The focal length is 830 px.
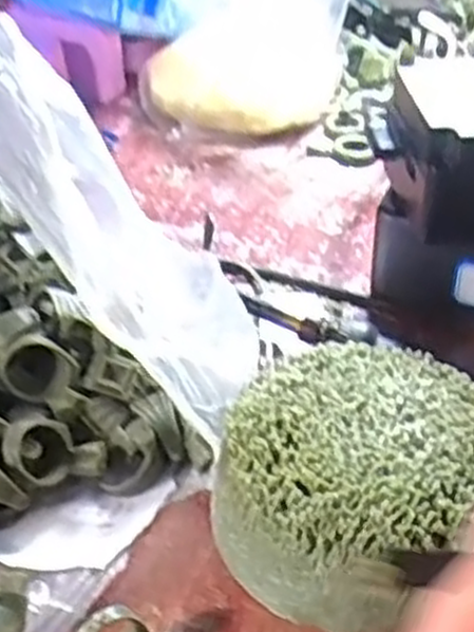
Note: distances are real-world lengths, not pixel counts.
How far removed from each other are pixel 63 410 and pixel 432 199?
171 millimetres

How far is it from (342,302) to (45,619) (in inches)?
8.36

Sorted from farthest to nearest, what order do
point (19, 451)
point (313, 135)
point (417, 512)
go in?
point (313, 135) → point (19, 451) → point (417, 512)

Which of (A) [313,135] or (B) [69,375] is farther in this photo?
(A) [313,135]

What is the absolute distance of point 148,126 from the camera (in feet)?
1.885

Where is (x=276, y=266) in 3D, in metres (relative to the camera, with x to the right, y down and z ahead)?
(0.021, -0.024, 0.450)

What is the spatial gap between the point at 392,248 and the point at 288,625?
0.643 feet

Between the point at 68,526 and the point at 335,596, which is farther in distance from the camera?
the point at 68,526

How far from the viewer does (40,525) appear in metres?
0.314

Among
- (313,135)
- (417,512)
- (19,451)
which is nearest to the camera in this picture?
(417,512)

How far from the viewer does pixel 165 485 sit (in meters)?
0.328

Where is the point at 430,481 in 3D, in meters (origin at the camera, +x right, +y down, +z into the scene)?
(0.063, 0.053, 0.263)

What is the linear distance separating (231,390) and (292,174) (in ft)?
0.807

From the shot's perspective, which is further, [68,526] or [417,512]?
[68,526]

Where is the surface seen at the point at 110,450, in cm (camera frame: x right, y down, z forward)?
(-4.8, 5.2, 32.6)

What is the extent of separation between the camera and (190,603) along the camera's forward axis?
0.930ft

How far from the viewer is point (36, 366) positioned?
349 millimetres

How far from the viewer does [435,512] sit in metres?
0.256

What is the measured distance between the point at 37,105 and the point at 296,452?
131 mm

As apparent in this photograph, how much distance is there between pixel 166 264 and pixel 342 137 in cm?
26.5

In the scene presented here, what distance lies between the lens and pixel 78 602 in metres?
0.287

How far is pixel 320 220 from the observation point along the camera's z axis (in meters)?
0.483

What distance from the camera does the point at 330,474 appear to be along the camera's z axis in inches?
10.54
